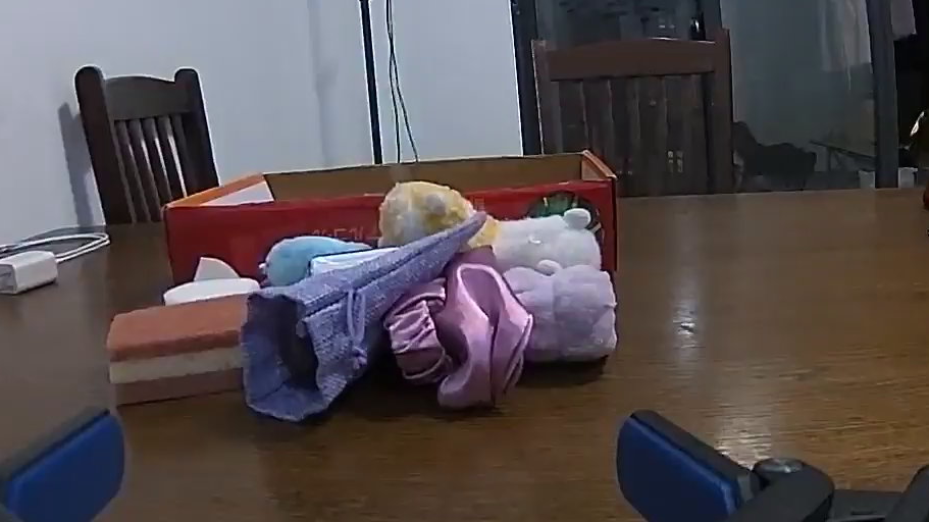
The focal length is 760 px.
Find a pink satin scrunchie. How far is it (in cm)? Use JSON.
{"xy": [459, 332], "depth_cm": 32.1}
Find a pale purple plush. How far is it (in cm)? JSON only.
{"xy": [572, 305], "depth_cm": 33.7}
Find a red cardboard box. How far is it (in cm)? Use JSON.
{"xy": [231, 222], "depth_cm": 54.1}
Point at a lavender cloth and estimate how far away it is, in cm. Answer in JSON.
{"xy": [311, 337], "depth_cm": 30.3}
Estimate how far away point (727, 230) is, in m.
0.618
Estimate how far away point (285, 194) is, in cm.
76.4
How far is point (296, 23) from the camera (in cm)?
212.5
